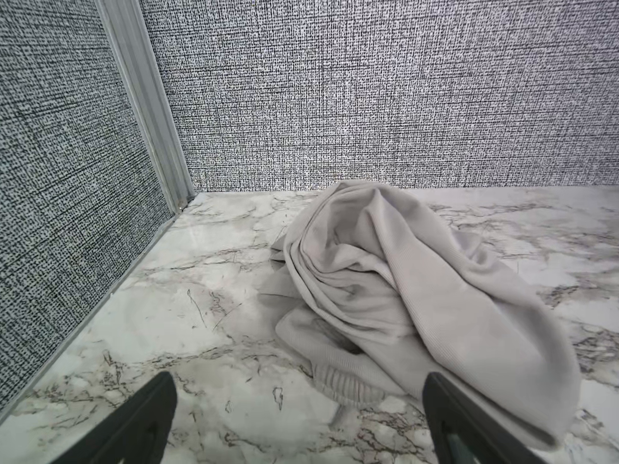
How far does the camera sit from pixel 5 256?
242mm

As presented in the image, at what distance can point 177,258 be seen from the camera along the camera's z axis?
330mm

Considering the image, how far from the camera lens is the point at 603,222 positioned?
0.365 m

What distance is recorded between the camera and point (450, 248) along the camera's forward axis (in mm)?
172

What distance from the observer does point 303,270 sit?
0.642 feet

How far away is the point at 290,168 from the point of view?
19.80 inches

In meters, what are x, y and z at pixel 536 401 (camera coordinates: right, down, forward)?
(0.108, 0.076, 0.128)

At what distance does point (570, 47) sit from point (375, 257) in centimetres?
48.9

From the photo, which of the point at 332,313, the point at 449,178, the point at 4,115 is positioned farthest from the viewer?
the point at 449,178

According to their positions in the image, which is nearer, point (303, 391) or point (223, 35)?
point (303, 391)

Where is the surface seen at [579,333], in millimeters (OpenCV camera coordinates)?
(235, 83, 236)

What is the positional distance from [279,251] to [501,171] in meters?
0.432

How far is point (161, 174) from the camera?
1.570 ft

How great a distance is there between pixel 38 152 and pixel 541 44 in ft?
2.232

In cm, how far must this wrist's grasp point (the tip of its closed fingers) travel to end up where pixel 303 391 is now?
12.4

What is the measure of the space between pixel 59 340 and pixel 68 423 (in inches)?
6.30

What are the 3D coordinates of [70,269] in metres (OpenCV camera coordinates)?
(-0.298, 0.044, 0.308)

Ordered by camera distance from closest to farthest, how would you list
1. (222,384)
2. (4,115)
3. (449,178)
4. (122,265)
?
(222,384), (4,115), (122,265), (449,178)

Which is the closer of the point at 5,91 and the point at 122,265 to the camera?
the point at 5,91

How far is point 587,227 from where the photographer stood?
1.173 ft

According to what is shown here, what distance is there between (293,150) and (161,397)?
45.2 centimetres

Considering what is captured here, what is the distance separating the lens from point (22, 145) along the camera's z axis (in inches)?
10.30

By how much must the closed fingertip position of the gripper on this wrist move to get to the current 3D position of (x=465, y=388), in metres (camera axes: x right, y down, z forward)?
(0.088, 0.025, 0.047)

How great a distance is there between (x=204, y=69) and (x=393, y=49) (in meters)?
0.308

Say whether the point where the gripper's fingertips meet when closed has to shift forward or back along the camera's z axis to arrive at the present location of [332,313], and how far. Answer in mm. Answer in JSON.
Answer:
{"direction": "forward", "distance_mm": 88}

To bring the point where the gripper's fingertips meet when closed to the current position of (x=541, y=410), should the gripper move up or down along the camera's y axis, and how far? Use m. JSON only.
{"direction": "down", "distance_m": 0.026}

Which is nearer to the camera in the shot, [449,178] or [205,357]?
[205,357]
